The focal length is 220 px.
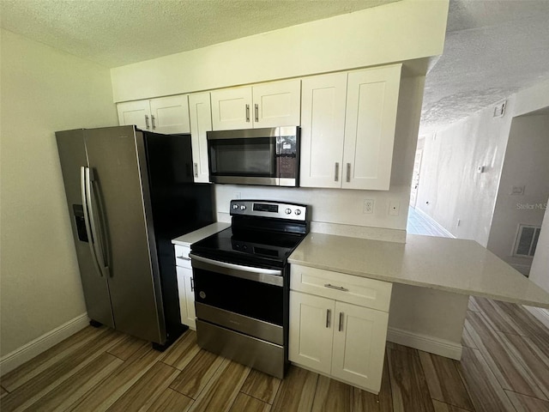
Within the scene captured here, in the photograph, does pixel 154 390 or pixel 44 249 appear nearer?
pixel 154 390

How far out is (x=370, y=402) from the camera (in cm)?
140

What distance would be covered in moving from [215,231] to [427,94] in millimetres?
3090

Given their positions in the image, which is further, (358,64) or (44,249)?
(44,249)

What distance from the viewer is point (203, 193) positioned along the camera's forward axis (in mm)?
2105

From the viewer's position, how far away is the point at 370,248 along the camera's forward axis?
1.59 metres

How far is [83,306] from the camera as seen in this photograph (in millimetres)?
2059

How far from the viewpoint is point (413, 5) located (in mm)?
1206

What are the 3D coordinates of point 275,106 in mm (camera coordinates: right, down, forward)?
(9, -725, 1567)

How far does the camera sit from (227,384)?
152cm

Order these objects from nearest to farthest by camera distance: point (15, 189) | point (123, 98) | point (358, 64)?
point (358, 64), point (15, 189), point (123, 98)

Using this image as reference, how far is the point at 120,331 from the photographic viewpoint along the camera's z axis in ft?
6.46

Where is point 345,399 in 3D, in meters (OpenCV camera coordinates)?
(0.46, 1.27, 1.41)

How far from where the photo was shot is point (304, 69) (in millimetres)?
1452

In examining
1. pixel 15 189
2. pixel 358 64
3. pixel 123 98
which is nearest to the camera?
pixel 358 64

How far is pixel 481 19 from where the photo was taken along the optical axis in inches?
51.4

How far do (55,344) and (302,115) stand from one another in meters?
2.80

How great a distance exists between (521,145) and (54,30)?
16.4ft

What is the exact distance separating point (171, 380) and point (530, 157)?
4720mm

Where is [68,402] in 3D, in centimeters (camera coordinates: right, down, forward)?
(-135, 129, 141)

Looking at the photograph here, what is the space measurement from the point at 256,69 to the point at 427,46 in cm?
106

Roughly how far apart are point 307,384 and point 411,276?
1056 mm

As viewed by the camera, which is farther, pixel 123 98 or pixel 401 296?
pixel 123 98
